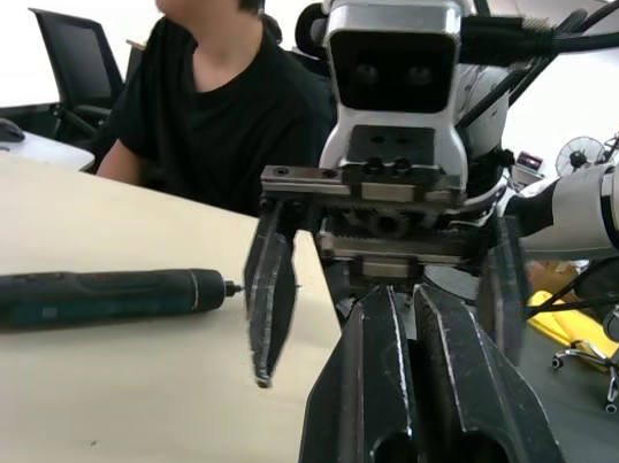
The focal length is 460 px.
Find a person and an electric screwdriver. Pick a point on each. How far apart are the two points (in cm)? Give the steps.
Person: pixel (218, 101), depth ≈ 85.2 cm
Electric screwdriver: pixel (104, 294), depth ≈ 33.3 cm
Difference in the image plane ≈ 34.8 cm
Depth difference = 85.2 − 33.3 = 51.9 cm
Total distance = √(difference in the image plane² + depth difference²) = √(34.8² + 51.9²) = 62.5 cm
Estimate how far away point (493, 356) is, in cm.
6.8
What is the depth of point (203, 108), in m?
0.858
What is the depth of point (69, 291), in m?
0.317
